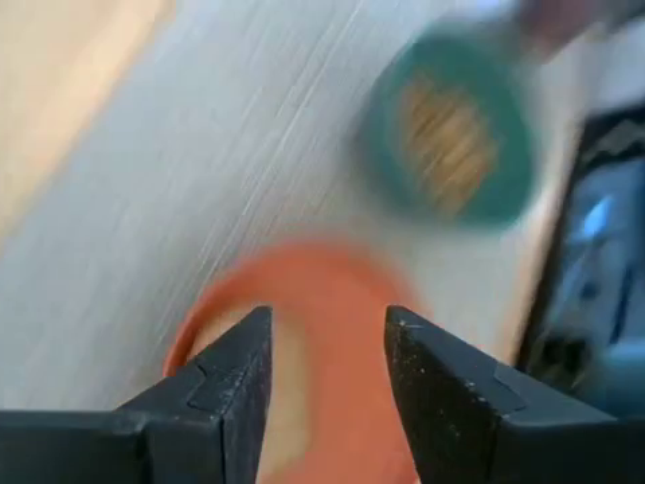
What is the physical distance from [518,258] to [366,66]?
0.774 ft

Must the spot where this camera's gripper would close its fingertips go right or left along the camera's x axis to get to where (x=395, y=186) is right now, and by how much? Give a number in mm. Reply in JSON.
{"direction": "right", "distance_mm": 49}

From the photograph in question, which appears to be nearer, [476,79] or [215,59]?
[215,59]

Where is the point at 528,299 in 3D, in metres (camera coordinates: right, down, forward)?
(0.201, 0.056, 0.442)

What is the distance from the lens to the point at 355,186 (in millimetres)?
337

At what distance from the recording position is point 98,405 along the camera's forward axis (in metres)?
0.231

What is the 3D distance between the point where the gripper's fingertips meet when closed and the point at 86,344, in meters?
0.182

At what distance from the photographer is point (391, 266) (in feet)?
1.144

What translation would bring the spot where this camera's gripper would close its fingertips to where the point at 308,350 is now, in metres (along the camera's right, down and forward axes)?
(-0.011, 0.052, 0.180)

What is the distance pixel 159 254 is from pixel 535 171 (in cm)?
28.5

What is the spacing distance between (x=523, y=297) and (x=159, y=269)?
0.348 metres

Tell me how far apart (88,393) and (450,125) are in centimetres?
31.7

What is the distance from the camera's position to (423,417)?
8.3 centimetres

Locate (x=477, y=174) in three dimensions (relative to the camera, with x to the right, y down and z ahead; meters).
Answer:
(0.124, -0.055, 0.363)

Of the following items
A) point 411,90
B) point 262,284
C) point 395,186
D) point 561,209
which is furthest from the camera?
point 561,209

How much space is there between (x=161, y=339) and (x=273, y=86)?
187 millimetres

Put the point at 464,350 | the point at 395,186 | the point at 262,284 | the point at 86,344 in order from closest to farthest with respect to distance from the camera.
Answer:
the point at 464,350 → the point at 86,344 → the point at 262,284 → the point at 395,186

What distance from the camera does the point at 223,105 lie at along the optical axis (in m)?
0.285

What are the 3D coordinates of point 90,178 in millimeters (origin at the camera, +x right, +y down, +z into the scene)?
(-132, -37, 238)

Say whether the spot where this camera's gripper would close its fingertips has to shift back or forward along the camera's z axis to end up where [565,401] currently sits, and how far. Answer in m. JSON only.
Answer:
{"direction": "back", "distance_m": 0.045}

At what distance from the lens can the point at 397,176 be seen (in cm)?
29.5

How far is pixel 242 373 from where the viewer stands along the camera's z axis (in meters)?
0.069

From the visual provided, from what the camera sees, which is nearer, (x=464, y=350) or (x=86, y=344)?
(x=464, y=350)

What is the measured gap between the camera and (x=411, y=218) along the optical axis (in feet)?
1.199

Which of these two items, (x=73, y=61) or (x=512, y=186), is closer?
(x=73, y=61)

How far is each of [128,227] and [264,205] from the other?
90mm

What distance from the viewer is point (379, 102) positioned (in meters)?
0.303
